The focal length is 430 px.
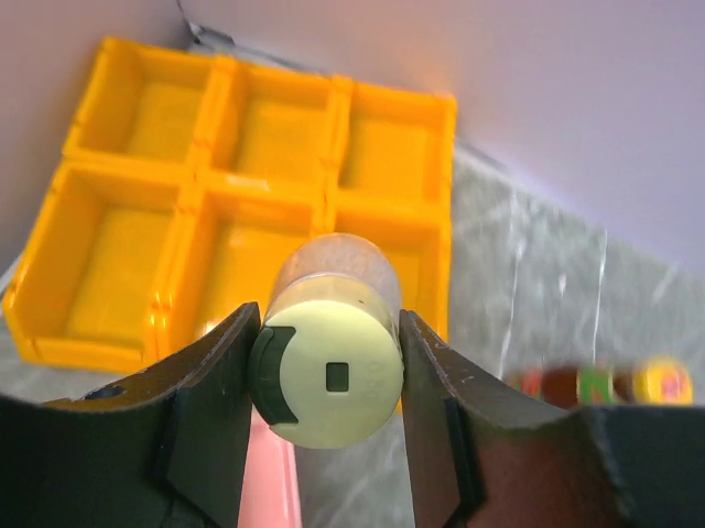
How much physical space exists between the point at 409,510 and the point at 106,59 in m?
0.525

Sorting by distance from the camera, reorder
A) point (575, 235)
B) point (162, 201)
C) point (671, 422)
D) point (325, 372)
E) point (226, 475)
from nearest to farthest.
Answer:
point (671, 422), point (226, 475), point (325, 372), point (162, 201), point (575, 235)

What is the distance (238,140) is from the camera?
1.596 ft

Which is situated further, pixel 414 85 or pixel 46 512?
pixel 414 85

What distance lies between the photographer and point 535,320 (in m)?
0.469

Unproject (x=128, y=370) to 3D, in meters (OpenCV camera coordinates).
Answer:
(-0.195, 0.091, 0.375)

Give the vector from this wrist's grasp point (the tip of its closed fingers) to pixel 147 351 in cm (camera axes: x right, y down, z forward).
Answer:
(-16.5, 5.3, 21.0)

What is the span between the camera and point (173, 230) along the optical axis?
374mm

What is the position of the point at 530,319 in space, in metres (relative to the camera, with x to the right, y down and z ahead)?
(0.196, 0.058, 0.469)

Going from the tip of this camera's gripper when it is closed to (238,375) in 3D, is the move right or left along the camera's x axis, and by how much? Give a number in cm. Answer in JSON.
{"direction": "left", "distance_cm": 2.3}

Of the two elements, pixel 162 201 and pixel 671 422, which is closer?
pixel 671 422

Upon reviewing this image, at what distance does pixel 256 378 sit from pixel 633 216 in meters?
0.515

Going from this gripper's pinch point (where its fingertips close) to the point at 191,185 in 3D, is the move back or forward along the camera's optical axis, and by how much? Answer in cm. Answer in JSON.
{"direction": "forward", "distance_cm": 23.9}

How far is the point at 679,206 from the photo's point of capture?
0.446 m

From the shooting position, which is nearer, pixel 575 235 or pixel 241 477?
pixel 241 477

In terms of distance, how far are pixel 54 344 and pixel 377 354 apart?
1.175ft

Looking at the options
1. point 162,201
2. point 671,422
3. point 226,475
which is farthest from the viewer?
point 162,201

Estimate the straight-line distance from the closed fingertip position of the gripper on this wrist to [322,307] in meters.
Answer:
0.029

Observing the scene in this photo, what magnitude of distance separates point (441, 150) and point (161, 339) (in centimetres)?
31.8

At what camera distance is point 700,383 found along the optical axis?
0.468m

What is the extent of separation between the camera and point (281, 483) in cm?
32.8

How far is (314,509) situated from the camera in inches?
15.28

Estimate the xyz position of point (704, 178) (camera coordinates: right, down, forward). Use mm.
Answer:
(337, -84, 407)

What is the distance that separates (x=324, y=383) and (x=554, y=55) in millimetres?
380

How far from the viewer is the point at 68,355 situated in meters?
0.367

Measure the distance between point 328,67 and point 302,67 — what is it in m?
0.043

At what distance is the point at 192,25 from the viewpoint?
55.4 cm
